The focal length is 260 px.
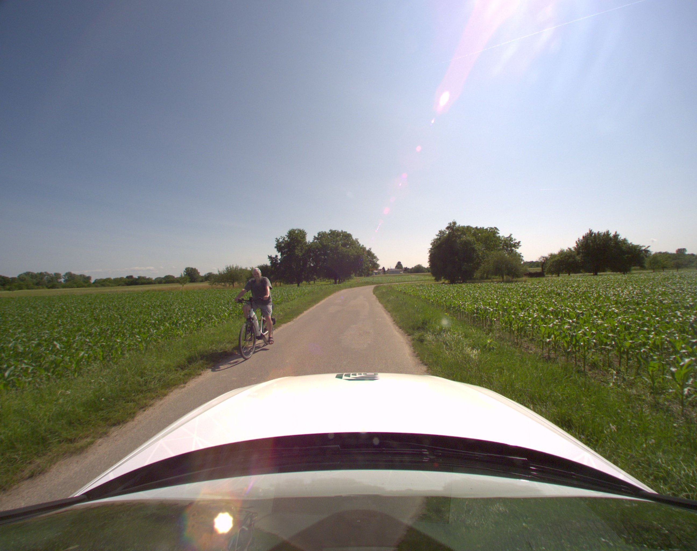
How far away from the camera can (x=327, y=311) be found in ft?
38.2

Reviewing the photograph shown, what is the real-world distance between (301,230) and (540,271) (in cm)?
5252

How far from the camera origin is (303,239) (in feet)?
200

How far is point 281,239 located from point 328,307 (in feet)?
177

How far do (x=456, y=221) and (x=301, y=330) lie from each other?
3982 cm

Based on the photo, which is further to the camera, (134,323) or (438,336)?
(134,323)

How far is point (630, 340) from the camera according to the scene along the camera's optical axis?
16.9ft

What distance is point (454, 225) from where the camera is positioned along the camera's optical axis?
135ft

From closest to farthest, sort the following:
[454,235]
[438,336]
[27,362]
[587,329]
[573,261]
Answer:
[438,336] → [587,329] → [27,362] → [454,235] → [573,261]

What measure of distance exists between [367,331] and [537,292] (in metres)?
17.0

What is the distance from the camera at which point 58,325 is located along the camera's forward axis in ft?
46.0

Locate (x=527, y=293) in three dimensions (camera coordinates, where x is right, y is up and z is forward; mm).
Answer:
(10764, -1193, 16108)

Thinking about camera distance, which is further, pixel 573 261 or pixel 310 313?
pixel 573 261

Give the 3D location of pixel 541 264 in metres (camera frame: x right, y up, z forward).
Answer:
(44.71, 2.17, 61.88)

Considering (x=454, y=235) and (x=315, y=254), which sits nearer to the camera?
(x=454, y=235)

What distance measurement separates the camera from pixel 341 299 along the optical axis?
1787 cm

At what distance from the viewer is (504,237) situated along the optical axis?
192 ft

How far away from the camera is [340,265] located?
53.3 meters

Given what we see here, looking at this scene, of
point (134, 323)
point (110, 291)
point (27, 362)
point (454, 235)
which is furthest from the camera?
point (110, 291)

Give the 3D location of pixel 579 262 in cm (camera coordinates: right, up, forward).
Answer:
(4399, 229, 5078)

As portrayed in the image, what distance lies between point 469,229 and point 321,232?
32.1 meters

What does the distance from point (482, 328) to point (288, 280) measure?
2060 inches

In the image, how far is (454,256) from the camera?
40542mm
